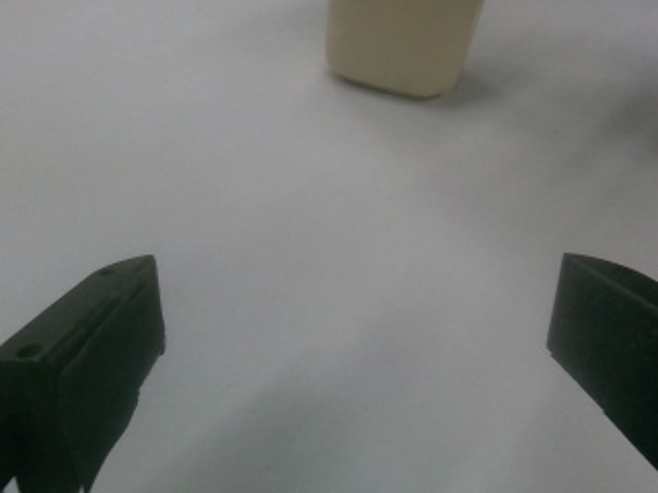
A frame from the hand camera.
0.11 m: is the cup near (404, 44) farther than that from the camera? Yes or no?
yes
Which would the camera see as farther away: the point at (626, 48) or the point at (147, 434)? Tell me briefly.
Farther: the point at (626, 48)
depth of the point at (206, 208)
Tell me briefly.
0.192 m or so.
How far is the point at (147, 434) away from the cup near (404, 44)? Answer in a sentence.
They're about 0.220 m apart.
